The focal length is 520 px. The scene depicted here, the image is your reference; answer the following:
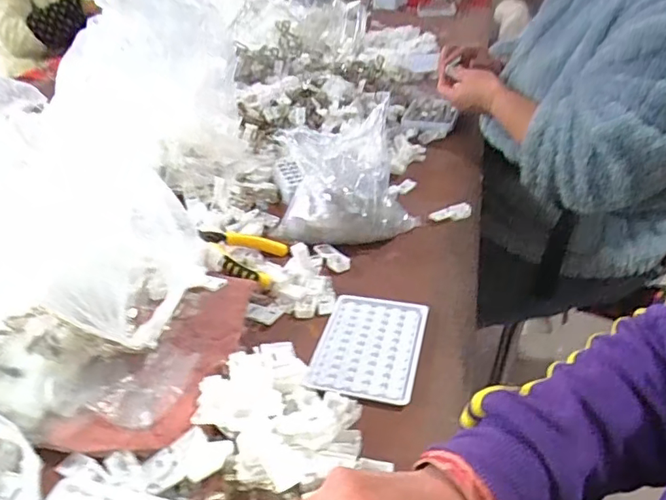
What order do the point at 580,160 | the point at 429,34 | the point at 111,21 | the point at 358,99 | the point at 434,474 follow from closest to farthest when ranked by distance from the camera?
the point at 434,474, the point at 580,160, the point at 111,21, the point at 358,99, the point at 429,34

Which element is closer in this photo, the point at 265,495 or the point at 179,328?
the point at 265,495

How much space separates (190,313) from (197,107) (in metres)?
0.46

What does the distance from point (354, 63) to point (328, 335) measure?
74.6 centimetres

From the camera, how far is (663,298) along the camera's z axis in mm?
922

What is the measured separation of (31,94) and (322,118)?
22.61 inches

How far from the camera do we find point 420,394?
45.3 centimetres

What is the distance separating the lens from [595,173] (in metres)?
0.67

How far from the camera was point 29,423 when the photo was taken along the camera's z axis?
408 millimetres

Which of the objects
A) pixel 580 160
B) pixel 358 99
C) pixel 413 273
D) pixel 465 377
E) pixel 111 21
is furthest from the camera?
pixel 358 99

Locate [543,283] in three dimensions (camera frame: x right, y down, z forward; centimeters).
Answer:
(34.3, 5.4, 85.3)

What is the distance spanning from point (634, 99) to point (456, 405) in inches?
17.81

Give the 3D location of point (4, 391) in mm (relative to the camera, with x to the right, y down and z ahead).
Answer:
(-255, 110, 407)

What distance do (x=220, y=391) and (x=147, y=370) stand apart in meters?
0.07

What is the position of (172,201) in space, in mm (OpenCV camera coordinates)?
(-239, -72, 779)

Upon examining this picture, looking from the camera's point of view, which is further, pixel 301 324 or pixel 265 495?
pixel 301 324

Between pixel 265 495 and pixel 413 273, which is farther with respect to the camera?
pixel 413 273

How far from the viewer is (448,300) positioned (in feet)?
1.85

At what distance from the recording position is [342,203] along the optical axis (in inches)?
24.24

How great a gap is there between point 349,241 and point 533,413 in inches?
13.90

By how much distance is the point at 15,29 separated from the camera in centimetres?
158.4

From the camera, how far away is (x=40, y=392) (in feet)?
1.33

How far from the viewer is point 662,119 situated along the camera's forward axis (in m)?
0.63
